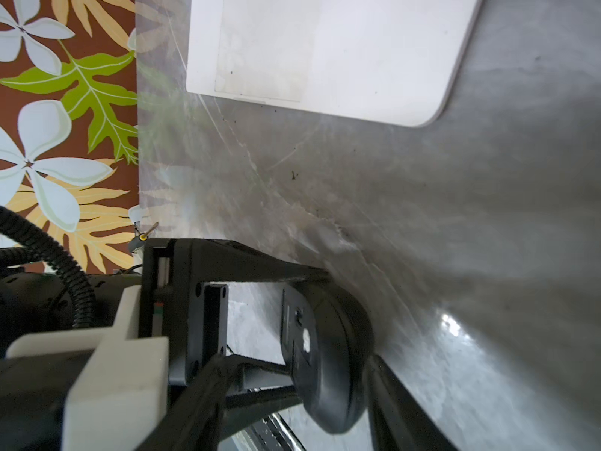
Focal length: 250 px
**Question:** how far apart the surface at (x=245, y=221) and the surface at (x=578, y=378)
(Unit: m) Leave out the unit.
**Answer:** 0.218

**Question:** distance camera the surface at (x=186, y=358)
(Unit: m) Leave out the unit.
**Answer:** 0.129

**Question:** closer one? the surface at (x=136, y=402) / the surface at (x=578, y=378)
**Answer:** surface at (x=136, y=402)

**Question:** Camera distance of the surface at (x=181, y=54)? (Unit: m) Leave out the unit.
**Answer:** 0.339

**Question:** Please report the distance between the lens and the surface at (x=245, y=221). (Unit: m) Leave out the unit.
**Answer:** 0.242

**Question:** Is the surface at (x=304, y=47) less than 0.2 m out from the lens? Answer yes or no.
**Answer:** Yes

